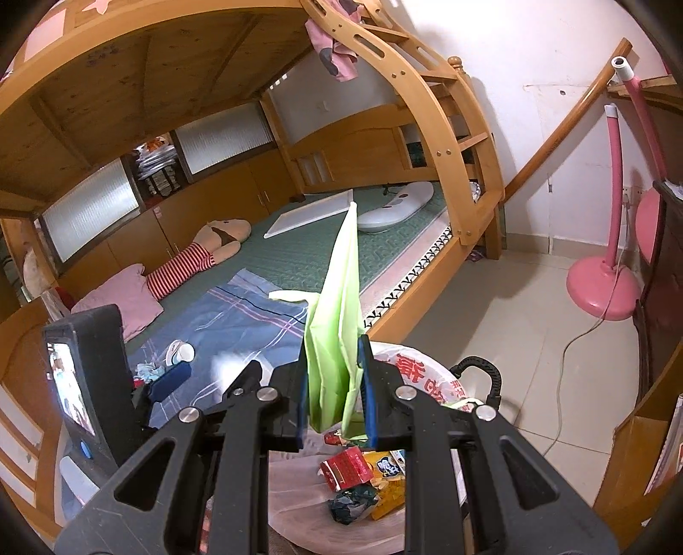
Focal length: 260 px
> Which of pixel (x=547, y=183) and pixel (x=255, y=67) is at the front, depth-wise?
pixel (x=547, y=183)
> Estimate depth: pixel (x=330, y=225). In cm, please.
~113 centimeters
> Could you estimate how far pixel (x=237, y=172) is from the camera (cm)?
~166 centimeters
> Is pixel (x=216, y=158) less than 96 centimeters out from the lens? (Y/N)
N
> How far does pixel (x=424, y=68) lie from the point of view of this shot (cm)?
~82 centimeters
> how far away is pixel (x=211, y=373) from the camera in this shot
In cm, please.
~52 centimeters
